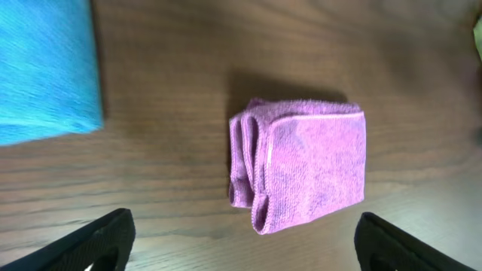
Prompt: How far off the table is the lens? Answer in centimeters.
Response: 22.2

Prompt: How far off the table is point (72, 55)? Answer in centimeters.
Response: 2.5

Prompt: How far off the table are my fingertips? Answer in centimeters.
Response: 13.3

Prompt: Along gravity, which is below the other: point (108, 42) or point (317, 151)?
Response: point (108, 42)

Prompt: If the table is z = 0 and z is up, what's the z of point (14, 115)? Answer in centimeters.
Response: 2.9

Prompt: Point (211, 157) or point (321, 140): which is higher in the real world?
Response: point (321, 140)

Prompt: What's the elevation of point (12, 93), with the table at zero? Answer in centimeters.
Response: 2.9

